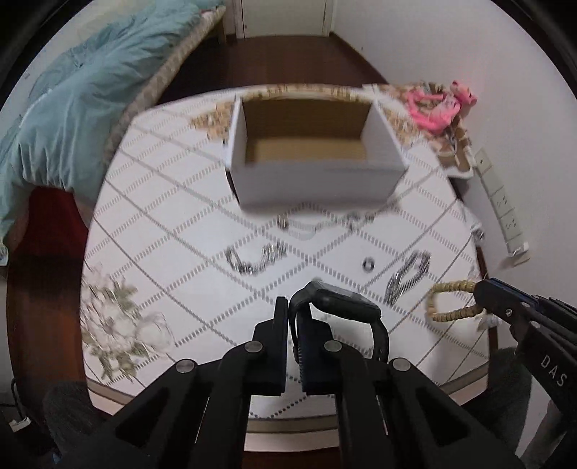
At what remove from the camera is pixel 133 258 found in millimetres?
232

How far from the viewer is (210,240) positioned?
24.5cm

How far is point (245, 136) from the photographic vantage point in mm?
289

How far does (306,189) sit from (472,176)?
860 mm

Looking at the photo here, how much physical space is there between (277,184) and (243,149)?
0.09m

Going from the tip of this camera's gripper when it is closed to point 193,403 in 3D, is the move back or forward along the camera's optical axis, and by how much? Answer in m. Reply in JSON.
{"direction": "back", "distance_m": 0.079}

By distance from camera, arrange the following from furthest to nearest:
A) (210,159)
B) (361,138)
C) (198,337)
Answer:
(361,138) > (210,159) > (198,337)

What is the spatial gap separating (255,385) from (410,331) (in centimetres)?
22.2

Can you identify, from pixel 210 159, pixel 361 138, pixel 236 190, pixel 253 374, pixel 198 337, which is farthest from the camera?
pixel 361 138

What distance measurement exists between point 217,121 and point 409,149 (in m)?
0.33

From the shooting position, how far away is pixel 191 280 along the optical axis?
0.23 m

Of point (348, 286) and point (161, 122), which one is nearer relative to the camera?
point (348, 286)

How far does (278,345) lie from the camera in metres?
0.08

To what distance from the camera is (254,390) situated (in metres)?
0.06

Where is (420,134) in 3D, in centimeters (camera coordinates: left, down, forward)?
(-25.1, -21.4, 33.4)

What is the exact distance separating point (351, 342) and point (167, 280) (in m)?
0.22

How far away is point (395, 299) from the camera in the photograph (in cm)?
22.8

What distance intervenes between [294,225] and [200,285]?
0.415ft

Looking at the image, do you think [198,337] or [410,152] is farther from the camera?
[410,152]

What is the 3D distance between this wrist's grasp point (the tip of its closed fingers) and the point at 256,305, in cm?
10.2

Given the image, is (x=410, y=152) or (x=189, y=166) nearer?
(x=189, y=166)

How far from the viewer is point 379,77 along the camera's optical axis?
1096 millimetres

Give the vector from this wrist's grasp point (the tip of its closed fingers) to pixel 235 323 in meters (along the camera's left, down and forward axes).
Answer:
(0.057, 0.047, 0.084)

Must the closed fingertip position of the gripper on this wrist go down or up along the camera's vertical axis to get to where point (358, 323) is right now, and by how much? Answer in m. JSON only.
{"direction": "down", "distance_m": 0.049}

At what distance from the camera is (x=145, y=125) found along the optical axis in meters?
0.32

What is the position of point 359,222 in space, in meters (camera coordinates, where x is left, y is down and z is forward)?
(-0.084, -0.028, 0.260)

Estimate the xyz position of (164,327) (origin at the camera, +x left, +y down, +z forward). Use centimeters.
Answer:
(14.1, 9.2, 20.7)
